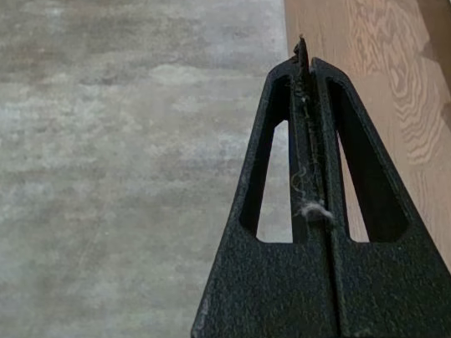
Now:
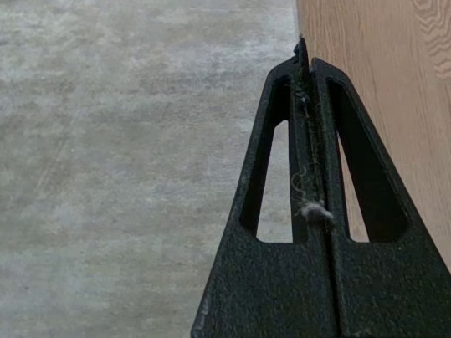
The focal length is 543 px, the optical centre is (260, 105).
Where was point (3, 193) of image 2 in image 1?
[52, 272]
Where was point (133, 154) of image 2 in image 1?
[156, 236]
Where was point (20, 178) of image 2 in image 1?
[64, 258]
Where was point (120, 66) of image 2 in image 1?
[142, 153]
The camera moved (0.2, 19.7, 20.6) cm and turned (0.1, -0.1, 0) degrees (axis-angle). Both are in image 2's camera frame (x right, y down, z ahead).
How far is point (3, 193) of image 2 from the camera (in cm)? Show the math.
Match in image 1: (52, 272)
Lens distortion: small
With the camera's turn undone = (52, 272) rotated by (-0.1, 0.1, 0) degrees = (53, 273)
Disparity in y = 273 - 193 = 80 px
Pixels from centre = 273 - 105 = 168 px
Depth = (focal length × move down - pixels from centre × move ahead) / disparity = (543 × 19.7 - 168 × 20.6) / 80 = (10697.1 - 3460.8) / 80 = 7236.3 / 80 = 90.5 cm
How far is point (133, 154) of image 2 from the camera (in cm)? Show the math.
Match in image 1: (156, 236)
Lens distortion: small
With the camera's turn undone = (156, 236) rotated by (-0.1, 0.1, 0) degrees = (157, 237)
Disparity in y = 237 - 154 = 83 px
Pixels from centre = 237 - 105 = 132 px
Depth = (focal length × move down - pixels from centre × move ahead) / disparity = (543 × 19.7 - 132 × 20.6) / 83 = (10697.1 - 2719.2) / 83 = 7977.9 / 83 = 96.1 cm
